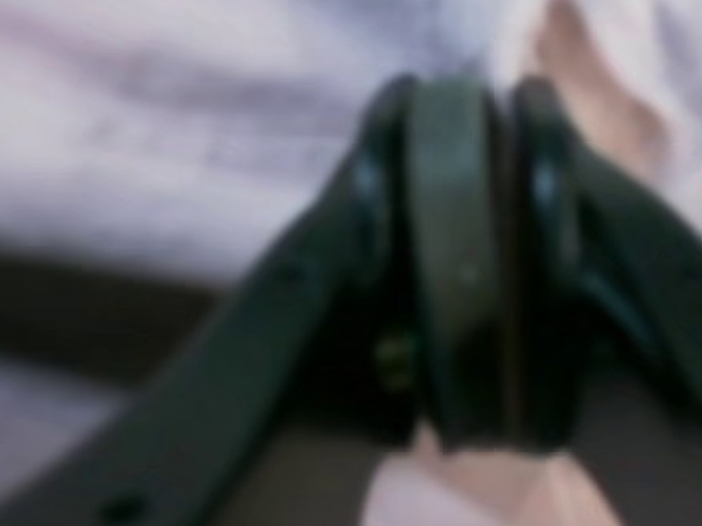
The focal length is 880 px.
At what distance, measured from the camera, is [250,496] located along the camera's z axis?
67 mm

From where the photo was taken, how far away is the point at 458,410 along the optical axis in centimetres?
9.8

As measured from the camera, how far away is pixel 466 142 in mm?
95

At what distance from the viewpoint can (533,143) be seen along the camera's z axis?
99 mm

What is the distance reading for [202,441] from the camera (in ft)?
0.22

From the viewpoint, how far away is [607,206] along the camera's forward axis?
0.09 m

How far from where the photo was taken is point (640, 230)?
86mm

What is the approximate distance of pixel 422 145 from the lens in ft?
0.31

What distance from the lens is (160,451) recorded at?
6.8 centimetres
